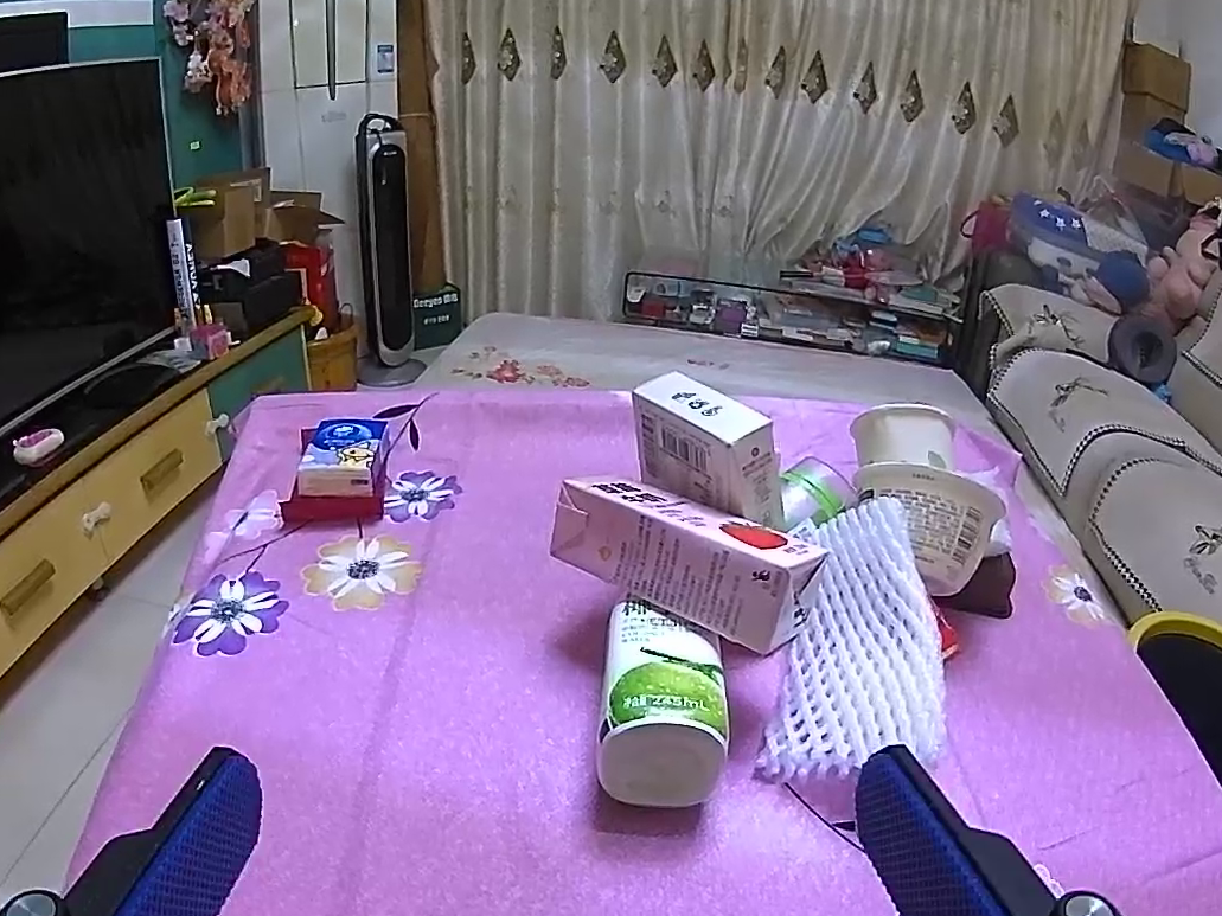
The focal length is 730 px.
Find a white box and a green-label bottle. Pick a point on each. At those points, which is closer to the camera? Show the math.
White box: at (703, 442), depth ≈ 33.2 cm
Green-label bottle: at (661, 709), depth ≈ 26.5 cm
Comparison: 26.5 < 33.2
Closer: green-label bottle
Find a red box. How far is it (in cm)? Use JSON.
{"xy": [333, 508], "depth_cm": 46.6}
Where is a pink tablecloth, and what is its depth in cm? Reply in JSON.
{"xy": [436, 845], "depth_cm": 27.6}
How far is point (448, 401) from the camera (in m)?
0.570
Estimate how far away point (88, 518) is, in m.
1.370
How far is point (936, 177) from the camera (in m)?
2.255
